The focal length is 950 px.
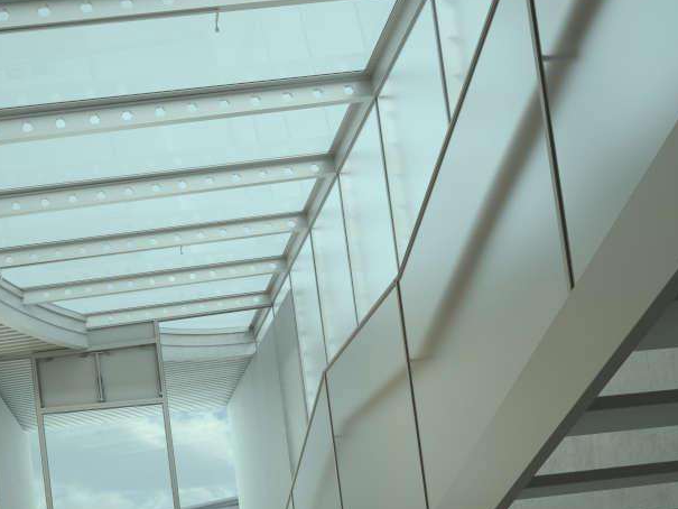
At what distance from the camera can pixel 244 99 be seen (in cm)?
960

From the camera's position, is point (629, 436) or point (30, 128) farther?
point (30, 128)

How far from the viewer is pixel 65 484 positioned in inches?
569

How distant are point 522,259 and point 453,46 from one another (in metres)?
5.23

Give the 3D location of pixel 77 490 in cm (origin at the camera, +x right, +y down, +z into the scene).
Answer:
(-410, 357, 1445)

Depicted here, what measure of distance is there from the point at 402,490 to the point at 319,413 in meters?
1.61

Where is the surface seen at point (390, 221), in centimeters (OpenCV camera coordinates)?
(48, -28, 951)

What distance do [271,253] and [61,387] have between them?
13.2ft

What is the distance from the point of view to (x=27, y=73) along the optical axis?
335 inches

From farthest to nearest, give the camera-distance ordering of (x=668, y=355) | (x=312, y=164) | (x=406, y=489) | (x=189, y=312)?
(x=189, y=312)
(x=312, y=164)
(x=668, y=355)
(x=406, y=489)

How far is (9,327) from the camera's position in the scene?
13.6m

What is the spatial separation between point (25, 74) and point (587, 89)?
6.89m

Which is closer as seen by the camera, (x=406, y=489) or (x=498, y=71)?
(x=498, y=71)

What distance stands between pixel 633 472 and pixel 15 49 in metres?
6.52

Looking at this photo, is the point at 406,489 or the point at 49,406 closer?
the point at 406,489

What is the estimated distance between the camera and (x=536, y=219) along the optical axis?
9.13 feet

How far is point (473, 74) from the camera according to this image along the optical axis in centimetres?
322

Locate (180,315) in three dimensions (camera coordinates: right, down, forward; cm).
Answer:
(-256, 96, 1576)

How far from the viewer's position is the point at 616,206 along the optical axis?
237 centimetres

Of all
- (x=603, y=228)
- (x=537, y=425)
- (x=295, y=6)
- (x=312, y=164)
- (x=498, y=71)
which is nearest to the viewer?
(x=603, y=228)

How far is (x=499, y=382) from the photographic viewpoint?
119 inches

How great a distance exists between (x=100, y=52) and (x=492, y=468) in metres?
6.39

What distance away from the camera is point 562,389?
257 centimetres
